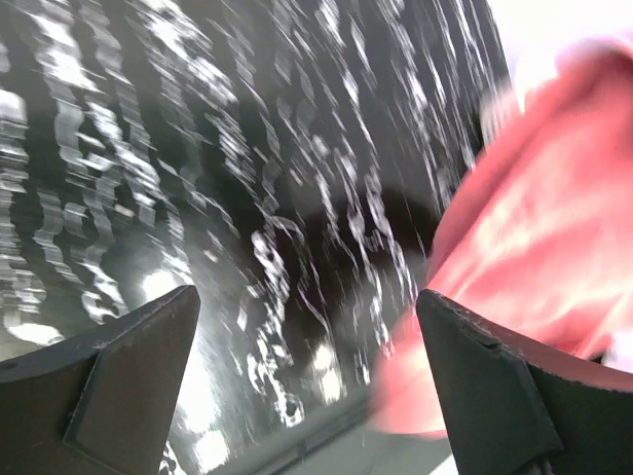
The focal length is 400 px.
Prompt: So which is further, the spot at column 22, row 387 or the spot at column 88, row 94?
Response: the spot at column 88, row 94

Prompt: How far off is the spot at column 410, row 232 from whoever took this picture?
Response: 21.8 in

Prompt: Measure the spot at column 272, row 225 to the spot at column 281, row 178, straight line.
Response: 2.2 in

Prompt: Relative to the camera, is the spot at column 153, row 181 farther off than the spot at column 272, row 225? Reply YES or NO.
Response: NO

